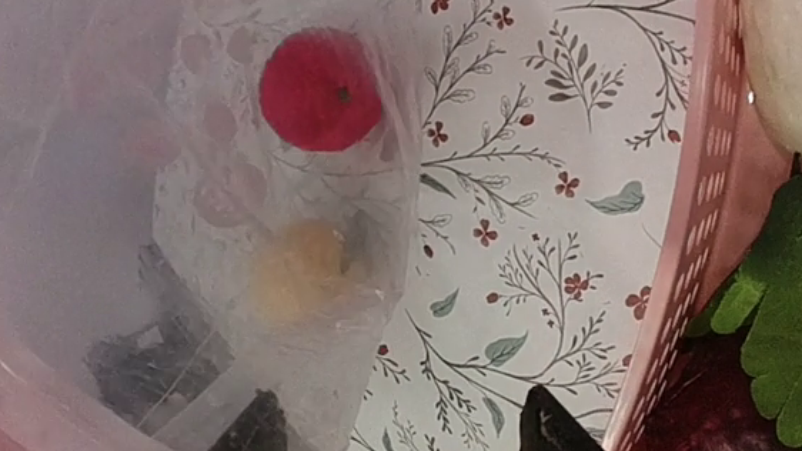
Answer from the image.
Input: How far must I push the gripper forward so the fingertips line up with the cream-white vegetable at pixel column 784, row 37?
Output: 5.4 centimeters
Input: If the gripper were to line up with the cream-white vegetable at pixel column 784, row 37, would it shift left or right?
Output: Right
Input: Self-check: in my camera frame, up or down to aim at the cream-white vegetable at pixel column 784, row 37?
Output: Up
